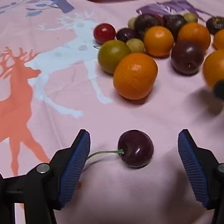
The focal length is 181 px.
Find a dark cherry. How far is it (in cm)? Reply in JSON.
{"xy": [136, 148], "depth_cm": 12.6}
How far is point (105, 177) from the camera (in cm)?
12.7
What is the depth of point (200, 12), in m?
0.321
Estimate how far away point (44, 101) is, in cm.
17.5
